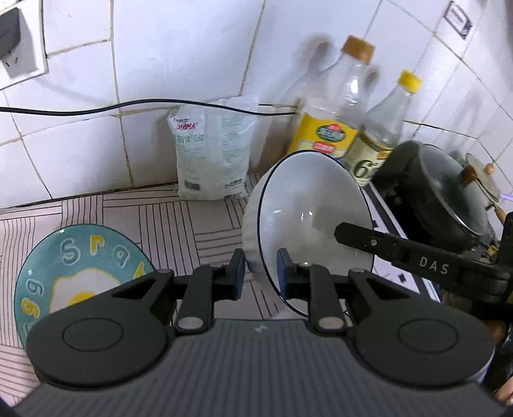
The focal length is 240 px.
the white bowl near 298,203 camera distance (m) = 0.176
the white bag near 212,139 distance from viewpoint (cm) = 25.6
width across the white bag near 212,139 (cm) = 8.9
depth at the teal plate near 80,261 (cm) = 20.8
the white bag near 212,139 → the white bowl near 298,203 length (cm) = 13.2
